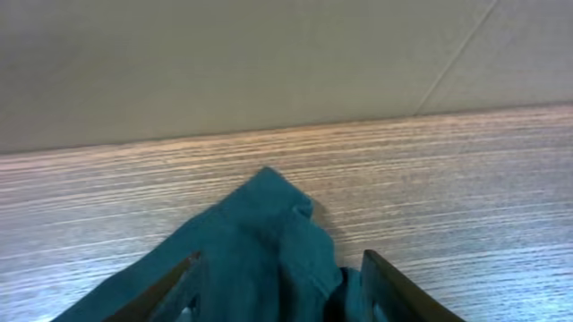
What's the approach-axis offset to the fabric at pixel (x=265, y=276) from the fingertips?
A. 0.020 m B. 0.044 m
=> B. 0.044 m
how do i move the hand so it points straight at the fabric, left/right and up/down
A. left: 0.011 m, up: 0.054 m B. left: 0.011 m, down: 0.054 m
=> B. left: 0.011 m, down: 0.054 m
